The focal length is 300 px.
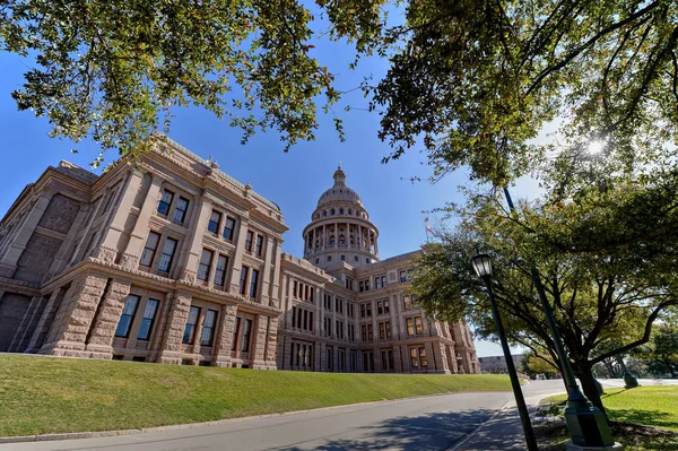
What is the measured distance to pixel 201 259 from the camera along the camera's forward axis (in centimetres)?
2327

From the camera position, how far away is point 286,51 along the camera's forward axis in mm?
7066

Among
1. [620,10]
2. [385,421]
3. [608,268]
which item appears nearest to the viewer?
[620,10]

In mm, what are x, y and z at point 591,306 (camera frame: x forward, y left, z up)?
(14875, -12569, -4049)

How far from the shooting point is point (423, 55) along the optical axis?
6395 millimetres

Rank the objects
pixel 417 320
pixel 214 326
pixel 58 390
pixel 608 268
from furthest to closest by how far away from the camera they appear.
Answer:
1. pixel 417 320
2. pixel 214 326
3. pixel 58 390
4. pixel 608 268

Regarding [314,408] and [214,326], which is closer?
[314,408]

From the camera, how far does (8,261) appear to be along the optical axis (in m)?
20.4

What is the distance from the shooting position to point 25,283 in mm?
20219

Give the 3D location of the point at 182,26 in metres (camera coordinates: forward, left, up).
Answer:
(7.11, 3.72, 4.73)

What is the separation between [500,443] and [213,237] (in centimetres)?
2207

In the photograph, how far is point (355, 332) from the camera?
158 ft

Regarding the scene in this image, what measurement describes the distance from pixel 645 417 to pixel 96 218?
31.9 m

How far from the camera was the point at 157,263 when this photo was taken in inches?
810

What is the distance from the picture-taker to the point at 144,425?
30.9ft

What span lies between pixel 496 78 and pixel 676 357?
46.8m

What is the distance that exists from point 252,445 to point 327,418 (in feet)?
18.2

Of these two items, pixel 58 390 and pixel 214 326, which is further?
pixel 214 326

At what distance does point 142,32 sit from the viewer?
22.2ft

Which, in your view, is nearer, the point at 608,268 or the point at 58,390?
the point at 608,268

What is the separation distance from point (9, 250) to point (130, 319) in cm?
1124

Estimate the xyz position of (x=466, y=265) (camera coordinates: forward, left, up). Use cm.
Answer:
(1370, -583, -181)

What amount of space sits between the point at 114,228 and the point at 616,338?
3091 centimetres
